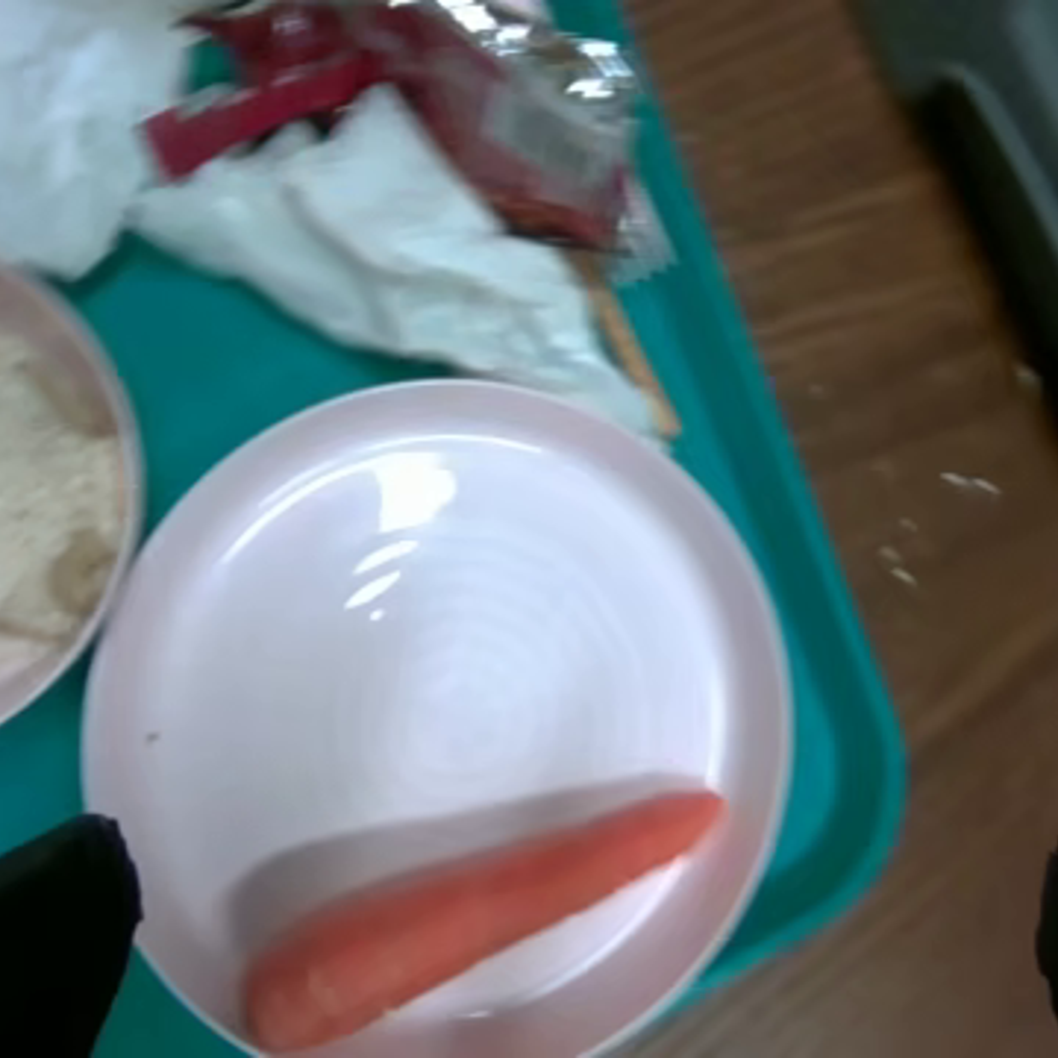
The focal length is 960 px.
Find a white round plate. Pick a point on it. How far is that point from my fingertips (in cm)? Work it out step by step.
Where the fingertips would meet: at (580, 869), depth ≈ 9.5 cm
White round plate: at (442, 648), depth ≈ 27.2 cm
Forward = object depth - fingertip depth = 27.2 - 9.5 = 17.7 cm
Right of the fingertips ≈ -4.1 cm
Down from the fingertips ≈ -0.1 cm
Total distance = √(forward² + right² + down²) = √(17.7² + (-4.1)² + (-0.1)²) = 18.2 cm
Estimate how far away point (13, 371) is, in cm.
23.3
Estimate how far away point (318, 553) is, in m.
0.262
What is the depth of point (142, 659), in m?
0.234
